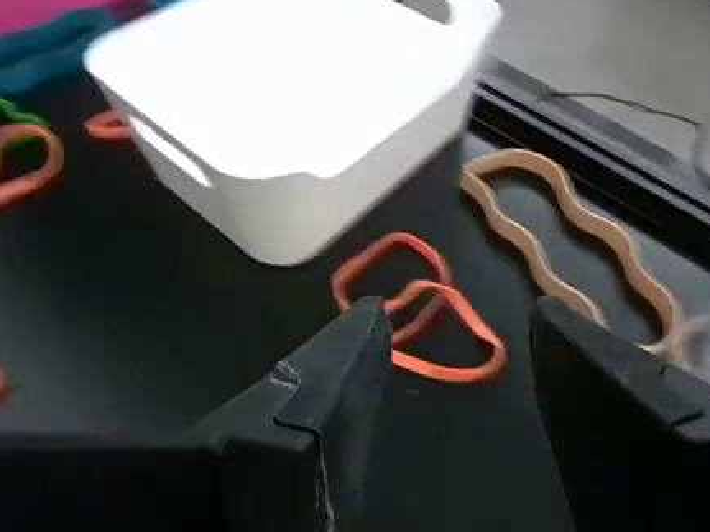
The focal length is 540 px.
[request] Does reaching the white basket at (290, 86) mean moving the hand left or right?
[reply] left
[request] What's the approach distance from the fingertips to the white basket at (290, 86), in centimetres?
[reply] 27.5 centimetres
